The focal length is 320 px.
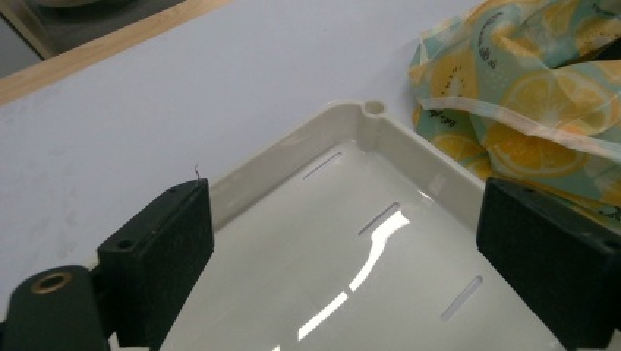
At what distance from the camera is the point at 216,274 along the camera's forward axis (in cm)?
19.2

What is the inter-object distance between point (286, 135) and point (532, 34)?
180 millimetres

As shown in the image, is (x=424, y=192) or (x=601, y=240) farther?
(x=424, y=192)

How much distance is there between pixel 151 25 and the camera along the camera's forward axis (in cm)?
37.5

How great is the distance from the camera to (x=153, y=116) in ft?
0.89

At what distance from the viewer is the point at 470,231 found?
0.638ft

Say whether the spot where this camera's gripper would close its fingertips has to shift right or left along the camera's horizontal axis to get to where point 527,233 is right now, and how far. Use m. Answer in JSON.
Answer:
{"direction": "right", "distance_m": 0.043}

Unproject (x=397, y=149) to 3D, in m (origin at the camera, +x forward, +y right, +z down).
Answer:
(0.211, 0.058, -0.017)

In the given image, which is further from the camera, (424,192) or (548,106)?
(424,192)

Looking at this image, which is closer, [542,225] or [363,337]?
[542,225]

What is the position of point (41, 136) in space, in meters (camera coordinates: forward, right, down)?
(0.266, -0.227, -0.033)

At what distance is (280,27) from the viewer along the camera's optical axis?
32.9cm

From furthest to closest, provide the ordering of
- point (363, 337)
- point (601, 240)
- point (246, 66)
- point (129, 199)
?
point (246, 66) > point (129, 199) > point (363, 337) > point (601, 240)

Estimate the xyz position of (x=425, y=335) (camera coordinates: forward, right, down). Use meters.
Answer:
(0.167, 0.061, 0.085)

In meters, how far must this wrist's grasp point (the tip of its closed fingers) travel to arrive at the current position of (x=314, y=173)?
0.11

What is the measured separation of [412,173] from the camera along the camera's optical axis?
211mm

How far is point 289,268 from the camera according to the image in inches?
7.53

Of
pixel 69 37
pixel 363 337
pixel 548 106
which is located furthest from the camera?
pixel 69 37

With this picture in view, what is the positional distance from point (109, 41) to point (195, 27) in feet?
0.35

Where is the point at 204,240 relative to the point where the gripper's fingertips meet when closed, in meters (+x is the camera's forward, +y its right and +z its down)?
(-0.022, -0.040, 0.011)

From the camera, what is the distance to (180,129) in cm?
26.0

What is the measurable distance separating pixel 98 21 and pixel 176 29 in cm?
150.7

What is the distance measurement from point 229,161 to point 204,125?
4.6cm

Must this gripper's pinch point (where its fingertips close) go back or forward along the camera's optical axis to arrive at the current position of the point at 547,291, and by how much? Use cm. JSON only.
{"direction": "back", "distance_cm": 4.1}

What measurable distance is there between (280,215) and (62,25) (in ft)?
5.99

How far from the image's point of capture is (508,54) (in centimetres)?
15.3

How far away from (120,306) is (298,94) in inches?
9.14
